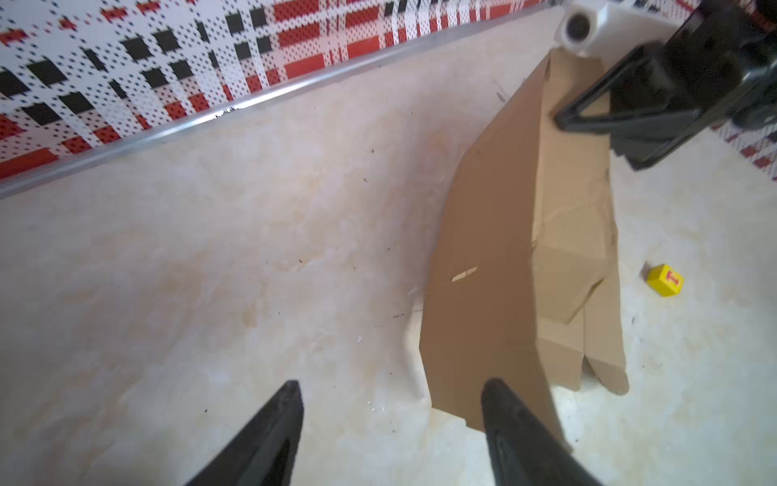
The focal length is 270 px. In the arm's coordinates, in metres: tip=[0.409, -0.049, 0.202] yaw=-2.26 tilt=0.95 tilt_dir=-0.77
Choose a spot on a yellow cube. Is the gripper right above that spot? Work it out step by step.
Yellow cube: pixel (665, 279)
Going straight down, the gripper lands at: (370, 395)
Error right in the image ≈ 0.378 m
Error up in the image ≈ 0.122 m
Image right, in the arm's axes = (cos(yaw), sin(yaw)) = (cos(-2.26), sin(-2.26)) = (-0.636, -0.772)
Image up, in the arm's axes = (-sin(yaw), cos(yaw)) = (0.772, -0.636)
Move = error right × image right + error up × image up = 0.378 × (-0.636, -0.772) + 0.122 × (0.772, -0.636) = (-0.146, -0.369) m
Target = tip + move = (0.409, -0.049) + (-0.146, -0.369) = (0.263, -0.418) m
Distance to move = √((-0.146)² + (-0.369)²) = 0.397 m
Lined up (within 0.02 m)? 0.397 ≥ 0.02, so no
